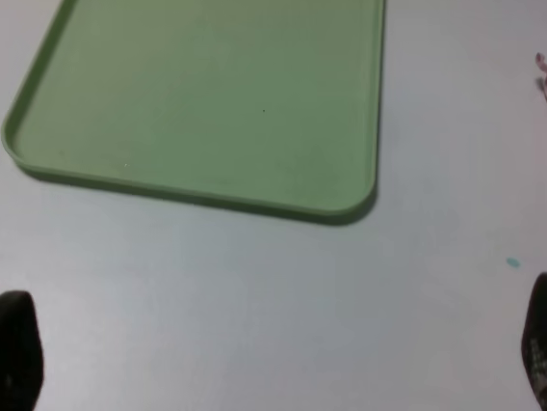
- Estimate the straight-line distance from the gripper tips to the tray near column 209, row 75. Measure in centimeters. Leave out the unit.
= 34
